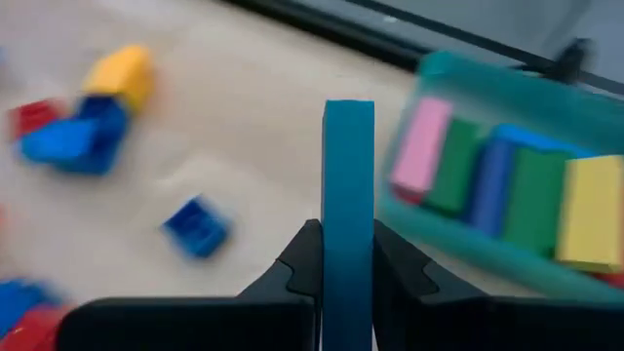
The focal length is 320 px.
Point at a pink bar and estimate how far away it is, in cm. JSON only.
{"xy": [412, 175], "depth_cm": 20.3}
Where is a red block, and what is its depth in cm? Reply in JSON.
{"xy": [33, 115], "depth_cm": 25.7}
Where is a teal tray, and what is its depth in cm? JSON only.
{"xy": [497, 96], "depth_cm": 23.3}
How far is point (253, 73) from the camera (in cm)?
30.0
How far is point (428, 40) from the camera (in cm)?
29.8
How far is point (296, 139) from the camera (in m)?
0.27
